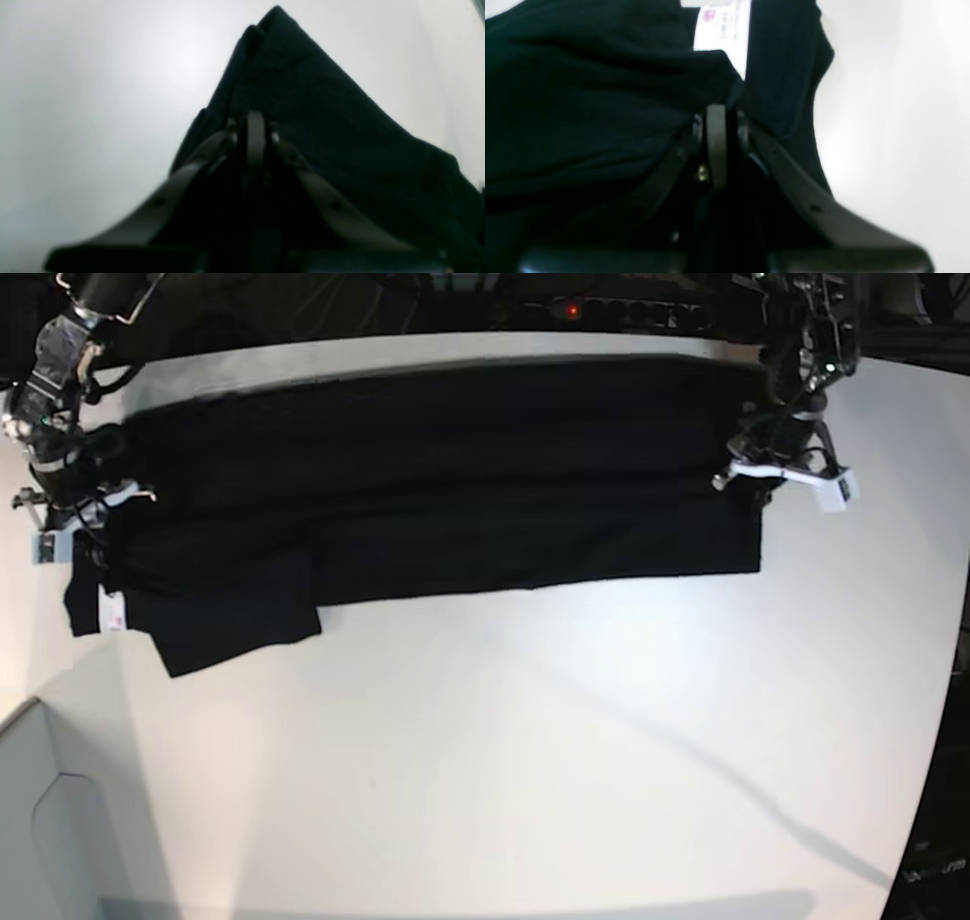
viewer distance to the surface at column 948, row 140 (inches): 4.8
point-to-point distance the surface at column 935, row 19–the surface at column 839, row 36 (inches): 2.9
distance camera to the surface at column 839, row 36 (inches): 5.2
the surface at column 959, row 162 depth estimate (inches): 4.6
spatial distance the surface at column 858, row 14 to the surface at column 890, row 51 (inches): 1.3
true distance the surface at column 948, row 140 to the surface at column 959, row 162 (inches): 0.5
